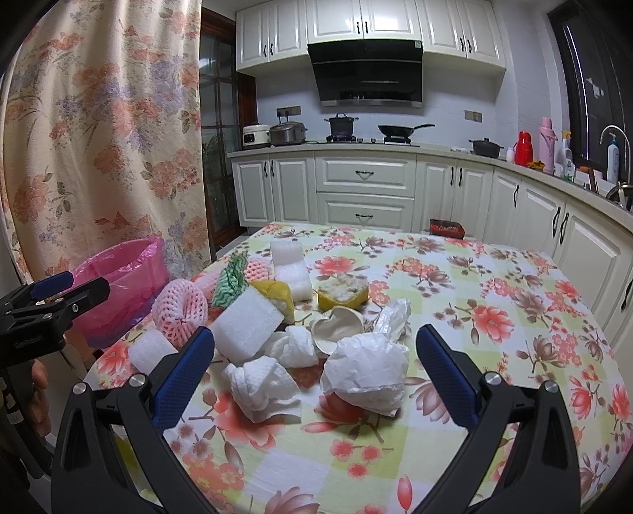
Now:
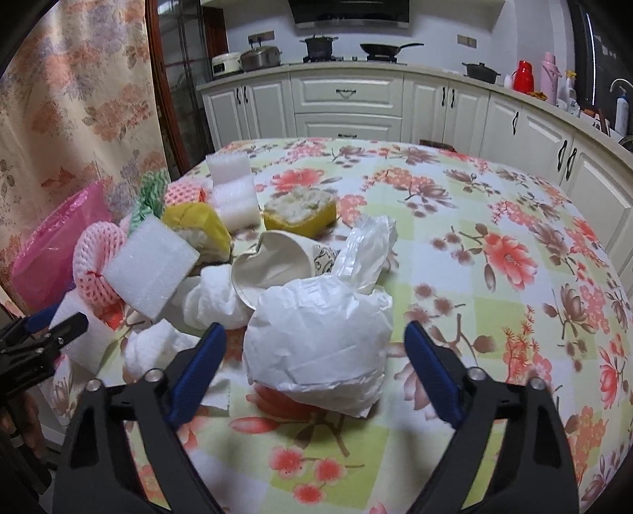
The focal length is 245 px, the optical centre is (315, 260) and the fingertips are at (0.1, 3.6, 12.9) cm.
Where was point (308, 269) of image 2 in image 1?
[361, 329]
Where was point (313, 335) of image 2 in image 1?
[370, 361]
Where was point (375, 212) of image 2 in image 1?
[395, 294]
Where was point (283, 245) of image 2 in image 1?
[345, 315]
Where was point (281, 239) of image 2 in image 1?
[345, 311]
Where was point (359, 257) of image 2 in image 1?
[390, 323]
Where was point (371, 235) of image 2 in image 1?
[397, 311]
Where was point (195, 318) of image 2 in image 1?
[279, 358]
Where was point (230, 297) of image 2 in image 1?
[309, 345]
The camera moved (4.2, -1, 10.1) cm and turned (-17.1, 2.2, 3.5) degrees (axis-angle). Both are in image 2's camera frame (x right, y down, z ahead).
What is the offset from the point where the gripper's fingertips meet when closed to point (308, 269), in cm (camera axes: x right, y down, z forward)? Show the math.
Same point in image 1: (361, 329)
Lens distortion: small
Without the rotation = (361, 329) rotated by (17.1, -2.2, -3.5) degrees = (352, 251)
Disparity in x = 352 - 308 = 44 px
Pixels from centre = 352 - 315 = 37 px
Depth = (focal length * move right - pixels from centre * move ahead) / disparity = (245 * 4.2 - 37 * 10.1) / 44 = (1029 - 373.7) / 44 = 655.3 / 44 = 14.9 cm
Right of the camera = (x - centre x) * depth / focal length = (308 - 315) * 14.9 / 245 = -0.4 cm
Down from the camera = (y - centre y) * depth / focal length = (269 - 260) * 14.9 / 245 = 0.5 cm
Offset = (right, down, depth) - fingertips = (-0.4, 0.5, 14.9) - (0.1, 3.6, 12.9) = (-0.5, -3.1, 2.0) cm
Would the fingertips close on that exact spot? no
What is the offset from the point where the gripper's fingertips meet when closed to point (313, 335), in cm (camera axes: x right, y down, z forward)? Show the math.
Same point in image 1: (370, 361)
Lens distortion: too large to triangulate
Depth by eye: about 10.2 cm
Right of the camera = (x - centre x) * depth / focal length = (313 - 315) * 10.2 / 245 = -0.1 cm
Down from the camera = (y - centre y) * depth / focal length = (335 - 260) * 10.2 / 245 = 3.1 cm
Offset = (right, down, depth) - fingertips = (-0.1, 3.1, 10.2) - (0.1, 3.6, 12.9) = (-0.2, -0.5, -2.7) cm
Would the fingertips close on that exact spot? maybe
